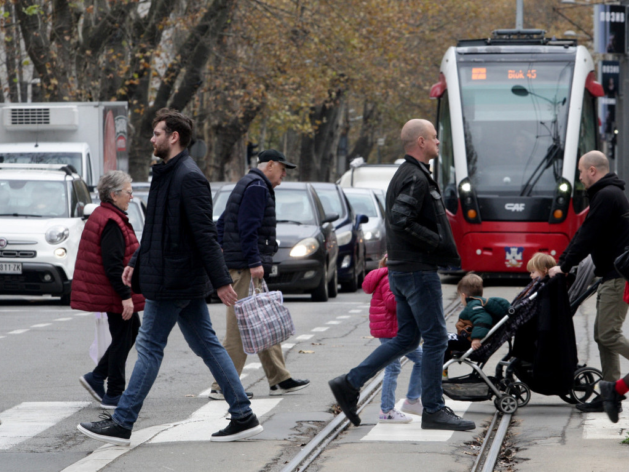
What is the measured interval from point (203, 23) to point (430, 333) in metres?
41.8

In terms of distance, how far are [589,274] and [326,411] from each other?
197cm

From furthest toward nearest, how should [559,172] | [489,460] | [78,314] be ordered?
[559,172], [78,314], [489,460]

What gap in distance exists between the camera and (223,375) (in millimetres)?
13798

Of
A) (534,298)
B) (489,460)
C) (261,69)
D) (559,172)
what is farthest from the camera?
(261,69)

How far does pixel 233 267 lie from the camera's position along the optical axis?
674 inches

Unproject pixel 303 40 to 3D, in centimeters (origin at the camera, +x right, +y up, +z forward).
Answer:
(-29, 510, 6463)

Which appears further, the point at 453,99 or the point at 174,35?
the point at 174,35

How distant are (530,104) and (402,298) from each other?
22662 millimetres

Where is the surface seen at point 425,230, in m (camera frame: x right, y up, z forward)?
(0.61, 0.03, 13.65)

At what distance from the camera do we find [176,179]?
1338cm

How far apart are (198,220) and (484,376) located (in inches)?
121

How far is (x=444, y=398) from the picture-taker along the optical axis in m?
17.1

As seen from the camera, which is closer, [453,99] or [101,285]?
[101,285]

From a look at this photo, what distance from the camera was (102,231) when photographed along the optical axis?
15957 millimetres

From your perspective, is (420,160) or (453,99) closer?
(420,160)

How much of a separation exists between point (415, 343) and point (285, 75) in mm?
54914

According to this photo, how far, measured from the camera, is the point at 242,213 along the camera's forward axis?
17001 millimetres

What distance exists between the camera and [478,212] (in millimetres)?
35806

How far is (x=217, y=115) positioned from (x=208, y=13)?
19895 mm

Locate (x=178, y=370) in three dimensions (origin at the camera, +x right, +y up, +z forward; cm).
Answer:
(-112, -110, 2027)

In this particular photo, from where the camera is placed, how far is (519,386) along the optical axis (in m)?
15.9

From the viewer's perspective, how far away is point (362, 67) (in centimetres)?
7531
